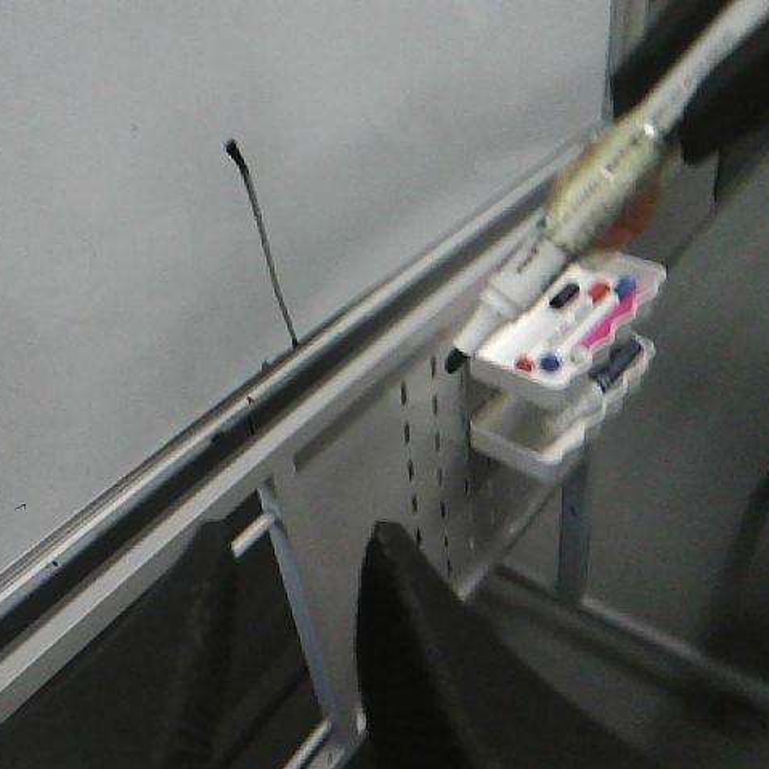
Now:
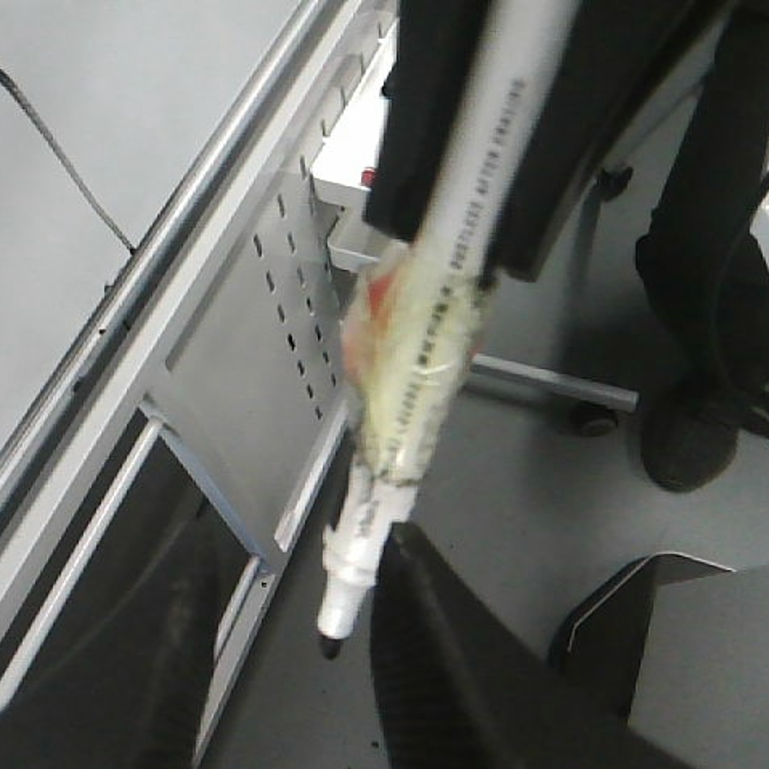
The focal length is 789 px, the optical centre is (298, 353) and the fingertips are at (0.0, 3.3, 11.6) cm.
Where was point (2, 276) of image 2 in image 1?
[189, 310]
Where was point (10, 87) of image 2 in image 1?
[244, 173]
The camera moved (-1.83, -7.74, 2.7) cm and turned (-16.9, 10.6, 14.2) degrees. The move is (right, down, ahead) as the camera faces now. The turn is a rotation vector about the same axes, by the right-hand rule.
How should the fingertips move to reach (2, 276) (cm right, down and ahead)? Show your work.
Match in image 1: (189, 310)
Lens distortion: small
Corrected for the turn = (189, 310) rotated by (16.9, -10.6, -14.2) degrees = (-15, 111)
Parallax in y = 111 - 276 = -165 px
Pixels from centre = 111 - 353 = -242 px
Depth = (focal length * move down - pixels from centre * move ahead) / parallax = (789 * (-7.74) - (-242) * 2.7) / (-165) = (-6106.86 - (-653.4)) / (-165) = -5453.46 / (-165) = 33.1 cm
Right of the camera = (x - centre x) * depth / focal length = (2 - 298) * 33.1 / 789 = -12.4 cm
Down from the camera = (y - centre y) * depth / focal length = (276 - 353) * 33.1 / 789 = -3.2 cm
From the fingertips = (right, down, depth) - fingertips = (-12.4, -3.2, 33.1) - (0.0, 3.3, 11.6) = (-12.4, -6.5, 21.5) cm
Between the fingers? no
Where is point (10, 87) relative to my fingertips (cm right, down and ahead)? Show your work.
Match in image 1: (244, 173)
Lens distortion: small
Corrected for the turn = (244, 173) rotated by (16.9, -10.6, -14.2) degrees = (-4, -66)
Parallax in y = -66 - 87 = -153 px
Pixels from centre = -66 - 353 = -419 px
Depth = (focal length * move down - pixels from centre * move ahead) / parallax = (789 * (-7.74) - (-419) * 2.7) / (-153) = (-6106.86 - (-1131.3)) / (-153) = -4975.56 / (-153) = 32.5 cm
Right of the camera ~ -11.7 cm
Down from the camera ~ -10.8 cm
From the fingertips = (right, down, depth) - fingertips = (-11.7, -10.8, 32.5) - (0.0, 3.3, 11.6) = (-11.7, -14.1, 20.9) cm
Between the fingers? no
